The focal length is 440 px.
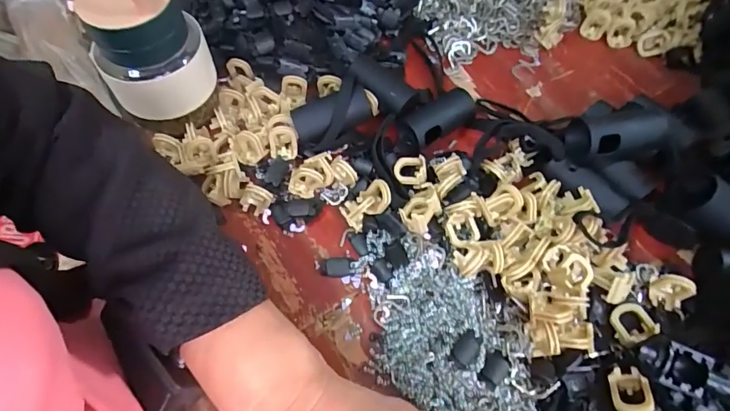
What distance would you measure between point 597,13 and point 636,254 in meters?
0.24

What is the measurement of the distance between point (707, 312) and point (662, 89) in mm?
206

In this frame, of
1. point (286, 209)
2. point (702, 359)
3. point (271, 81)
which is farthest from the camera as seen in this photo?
point (271, 81)

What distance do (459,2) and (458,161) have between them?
0.19m

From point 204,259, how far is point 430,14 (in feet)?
1.09

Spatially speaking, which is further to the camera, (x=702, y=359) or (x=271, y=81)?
(x=271, y=81)

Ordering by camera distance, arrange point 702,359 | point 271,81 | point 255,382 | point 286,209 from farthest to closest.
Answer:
1. point 271,81
2. point 286,209
3. point 702,359
4. point 255,382

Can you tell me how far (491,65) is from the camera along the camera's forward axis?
0.41m

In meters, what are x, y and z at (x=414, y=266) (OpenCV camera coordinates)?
(0.034, 0.043, 0.307)

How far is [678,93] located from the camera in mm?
392

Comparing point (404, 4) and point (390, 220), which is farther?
point (404, 4)

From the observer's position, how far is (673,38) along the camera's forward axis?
0.40m

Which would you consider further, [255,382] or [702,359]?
[702,359]

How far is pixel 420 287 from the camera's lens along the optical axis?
0.994 feet

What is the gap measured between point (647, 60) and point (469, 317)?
1.028 feet

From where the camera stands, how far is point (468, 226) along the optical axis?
0.33 m

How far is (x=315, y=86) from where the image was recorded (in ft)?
1.27

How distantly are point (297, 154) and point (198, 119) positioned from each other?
87mm

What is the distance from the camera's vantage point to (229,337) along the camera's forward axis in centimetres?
20.3

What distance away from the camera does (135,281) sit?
0.657 ft

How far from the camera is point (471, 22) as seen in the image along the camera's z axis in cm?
41.7

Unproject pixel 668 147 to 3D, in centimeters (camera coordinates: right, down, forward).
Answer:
(22.4, -4.3, 32.5)

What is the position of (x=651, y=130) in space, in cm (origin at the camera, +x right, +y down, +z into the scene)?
(20.2, -5.3, 31.0)
